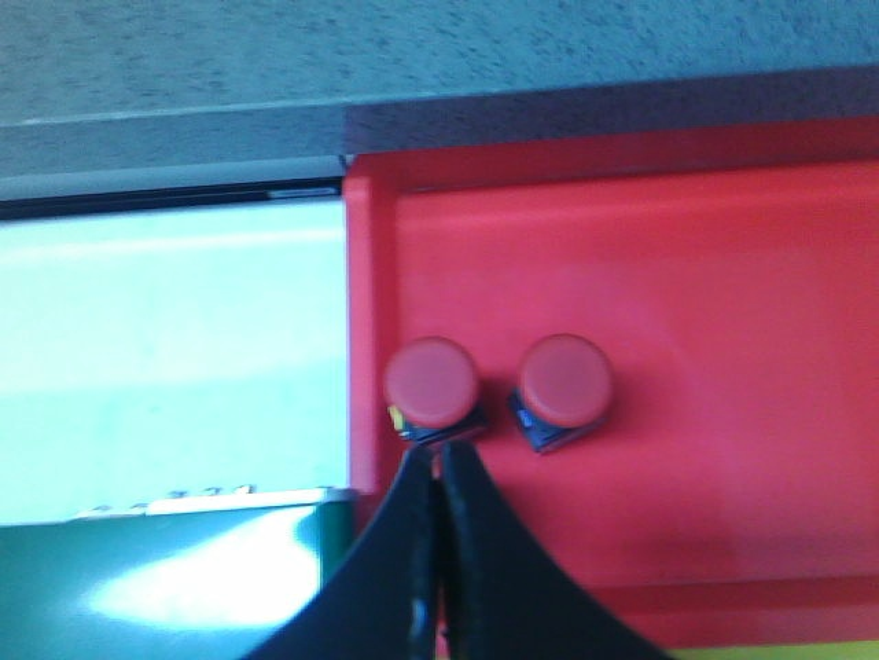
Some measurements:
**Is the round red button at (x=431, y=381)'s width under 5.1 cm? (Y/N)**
Y

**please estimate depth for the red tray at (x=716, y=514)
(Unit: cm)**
31 cm

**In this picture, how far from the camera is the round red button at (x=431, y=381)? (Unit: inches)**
11 in

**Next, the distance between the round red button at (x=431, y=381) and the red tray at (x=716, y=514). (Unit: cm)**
15 cm

